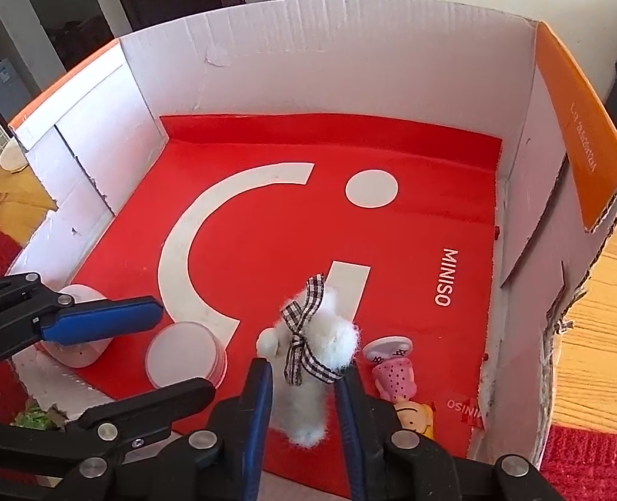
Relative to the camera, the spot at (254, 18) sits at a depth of 7.4 in.
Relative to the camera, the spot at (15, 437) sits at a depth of 2.9 in.
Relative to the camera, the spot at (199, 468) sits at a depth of 2.5 in.
